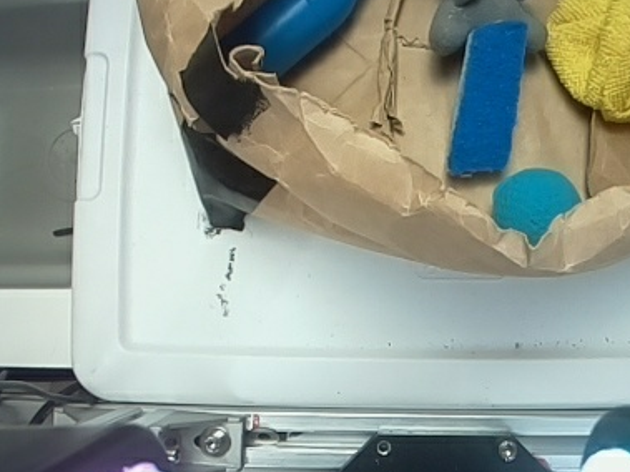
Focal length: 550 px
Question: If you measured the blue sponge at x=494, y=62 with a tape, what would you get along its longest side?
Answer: around 6.7 cm

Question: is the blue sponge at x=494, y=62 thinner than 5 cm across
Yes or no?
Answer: yes

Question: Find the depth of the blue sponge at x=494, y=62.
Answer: around 24.6 cm

